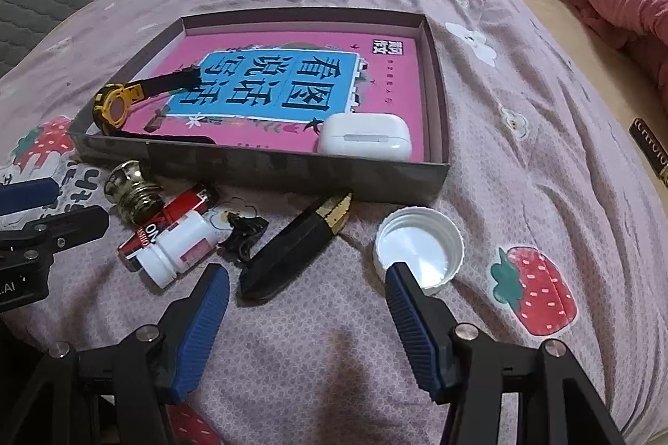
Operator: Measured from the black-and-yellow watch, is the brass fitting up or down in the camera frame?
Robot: Down.
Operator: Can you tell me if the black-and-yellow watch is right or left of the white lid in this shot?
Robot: Left.
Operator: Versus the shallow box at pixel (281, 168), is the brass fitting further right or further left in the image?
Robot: Left.
